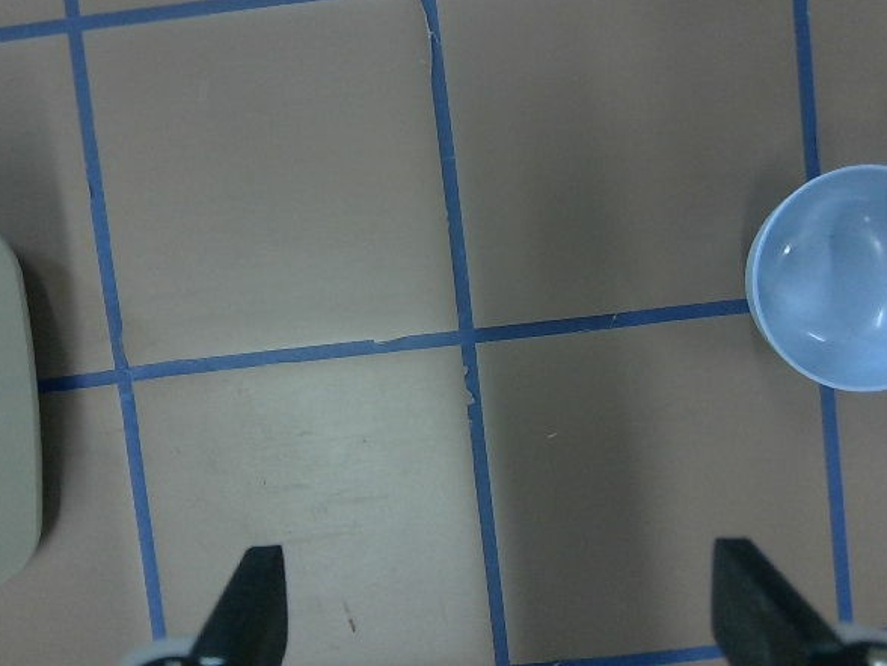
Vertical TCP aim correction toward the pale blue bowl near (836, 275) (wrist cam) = up
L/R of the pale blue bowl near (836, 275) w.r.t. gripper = right
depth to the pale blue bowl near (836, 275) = 465mm
